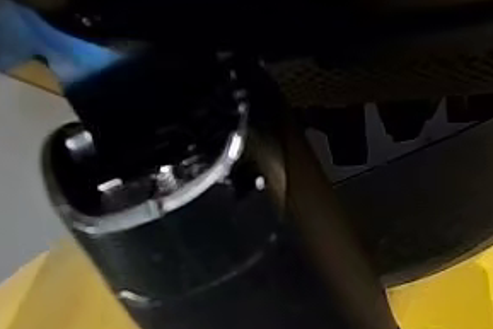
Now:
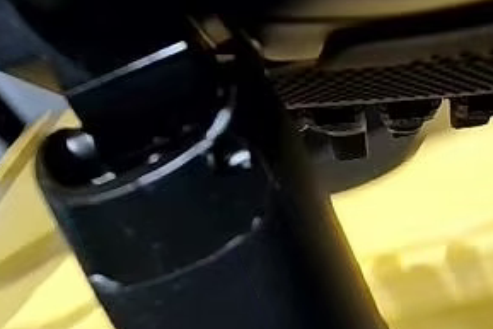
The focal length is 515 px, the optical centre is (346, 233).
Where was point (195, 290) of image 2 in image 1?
on the gripper
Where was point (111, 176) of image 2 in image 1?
on the gripper
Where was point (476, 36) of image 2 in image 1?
on the gripper
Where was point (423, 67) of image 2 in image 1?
on the gripper
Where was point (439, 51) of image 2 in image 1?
on the gripper
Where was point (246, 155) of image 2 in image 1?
moved
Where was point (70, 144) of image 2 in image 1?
on the gripper
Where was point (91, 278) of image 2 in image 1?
on the gripper
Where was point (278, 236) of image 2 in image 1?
on the gripper
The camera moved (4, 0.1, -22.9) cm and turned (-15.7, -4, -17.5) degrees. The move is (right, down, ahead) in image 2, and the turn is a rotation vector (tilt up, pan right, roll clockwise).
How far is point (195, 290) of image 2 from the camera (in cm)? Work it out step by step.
Match in image 1: it moves with the camera, so can't triangulate
Depth by eye ≈ 6.6 cm
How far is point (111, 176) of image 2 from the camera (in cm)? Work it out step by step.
Match in image 1: it moves with the camera, so can't triangulate
Depth by eye ≈ 6.3 cm
